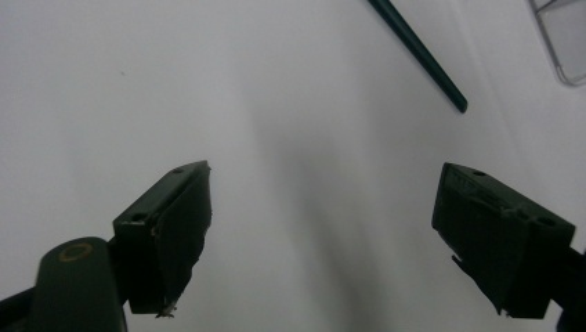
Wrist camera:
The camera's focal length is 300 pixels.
Range to the brush handle at x=416, y=53? Roughly is fine. Answer in a sentence.

From the viewpoint of this photo, the brush handle at x=416, y=53 is 16 cm away.

Quick one: depth of the spot at pixel x=68, y=253? Roughly is fine. Answer in a sentence.

The camera is separated from the spot at pixel x=68, y=253 by 6 cm.

Say which is nearer to the lens: the spot at pixel x=187, y=187 or the spot at pixel x=437, y=302. Answer in a sentence.

From the camera's viewpoint, the closer of the spot at pixel x=187, y=187 and the spot at pixel x=437, y=302 is the spot at pixel x=187, y=187.

closer to camera: the spot at pixel x=523, y=212 or the spot at pixel x=401, y=259? Answer in a sentence.

Between the spot at pixel x=523, y=212 and the spot at pixel x=401, y=259, the one that comes first in depth is the spot at pixel x=523, y=212.

Is the spot at pixel x=300, y=242 in excess of 7 cm from the lens? Reply YES or NO.

YES.

